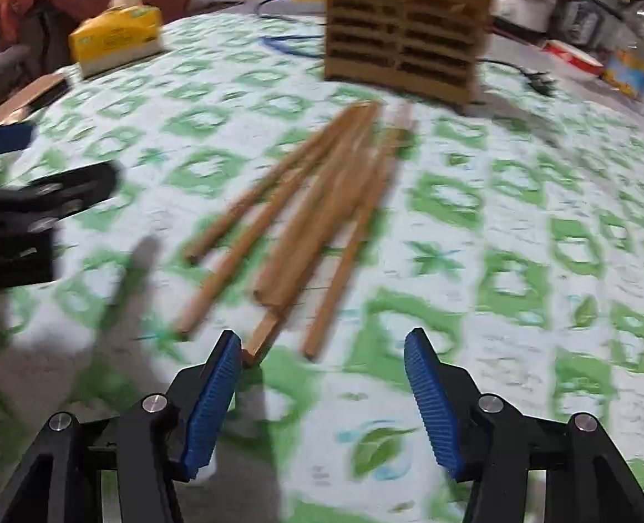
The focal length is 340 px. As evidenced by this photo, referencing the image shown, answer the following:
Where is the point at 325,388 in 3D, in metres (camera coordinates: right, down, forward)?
(0.001, 0.047, 0.122)

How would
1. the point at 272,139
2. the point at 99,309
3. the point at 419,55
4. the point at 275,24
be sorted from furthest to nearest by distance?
1. the point at 275,24
2. the point at 419,55
3. the point at 272,139
4. the point at 99,309

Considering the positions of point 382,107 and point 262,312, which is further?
point 382,107

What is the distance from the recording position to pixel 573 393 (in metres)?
0.116

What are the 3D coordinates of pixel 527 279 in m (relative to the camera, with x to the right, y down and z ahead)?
(0.108, 0.010, 0.156)

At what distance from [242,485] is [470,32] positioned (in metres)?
0.326

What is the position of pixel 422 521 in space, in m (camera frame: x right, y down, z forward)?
(0.034, 0.090, 0.089)

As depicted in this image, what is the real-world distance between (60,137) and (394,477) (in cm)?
33.7

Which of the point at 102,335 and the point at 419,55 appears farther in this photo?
the point at 419,55

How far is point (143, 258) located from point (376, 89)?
246mm

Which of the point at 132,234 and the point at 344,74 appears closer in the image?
the point at 132,234

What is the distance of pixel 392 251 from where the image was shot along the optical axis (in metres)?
0.165

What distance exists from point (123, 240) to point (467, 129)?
0.854 feet

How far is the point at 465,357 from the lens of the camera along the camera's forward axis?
0.130 m

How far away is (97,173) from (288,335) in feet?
0.358

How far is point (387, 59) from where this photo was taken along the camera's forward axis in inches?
10.39

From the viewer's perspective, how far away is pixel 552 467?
2.30 inches

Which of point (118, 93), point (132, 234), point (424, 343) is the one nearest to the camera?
point (424, 343)

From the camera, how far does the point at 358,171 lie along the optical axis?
7.92 inches

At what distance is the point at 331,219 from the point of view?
0.173m

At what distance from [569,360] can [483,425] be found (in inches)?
3.87

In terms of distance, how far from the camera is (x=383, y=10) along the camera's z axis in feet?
0.747

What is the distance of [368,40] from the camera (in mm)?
255
